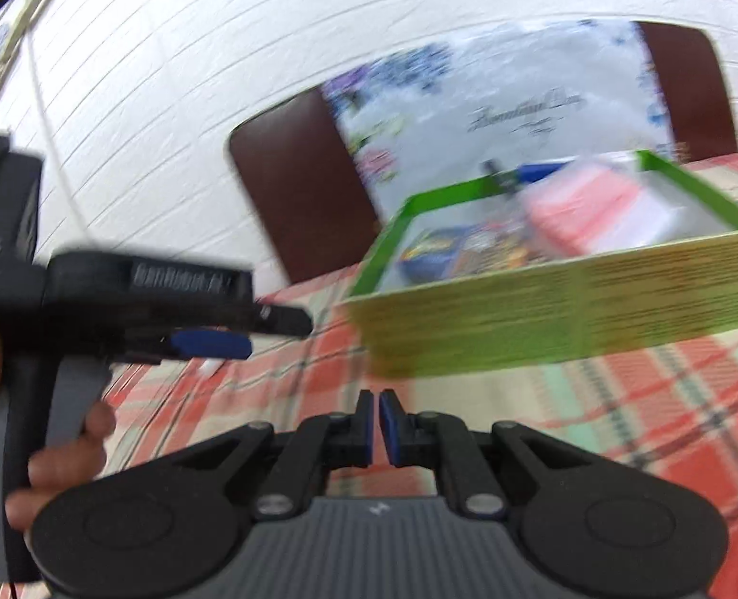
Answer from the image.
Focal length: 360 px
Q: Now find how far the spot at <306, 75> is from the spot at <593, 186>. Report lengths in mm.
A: 396 mm
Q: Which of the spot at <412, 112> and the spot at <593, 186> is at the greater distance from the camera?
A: The spot at <412, 112>
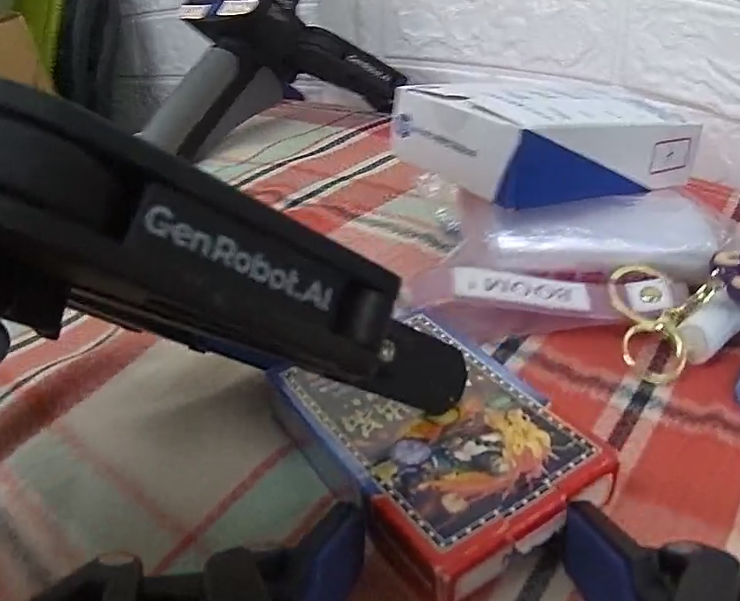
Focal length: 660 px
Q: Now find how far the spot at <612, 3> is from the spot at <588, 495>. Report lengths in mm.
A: 363 mm
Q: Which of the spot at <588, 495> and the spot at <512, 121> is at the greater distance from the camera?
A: The spot at <512, 121>
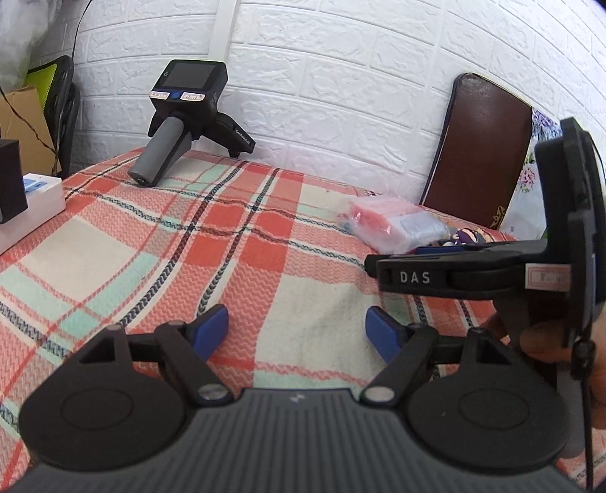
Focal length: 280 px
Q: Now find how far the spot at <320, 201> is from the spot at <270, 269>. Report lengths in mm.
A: 156 mm
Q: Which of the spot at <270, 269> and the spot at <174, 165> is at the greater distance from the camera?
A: The spot at <174, 165>
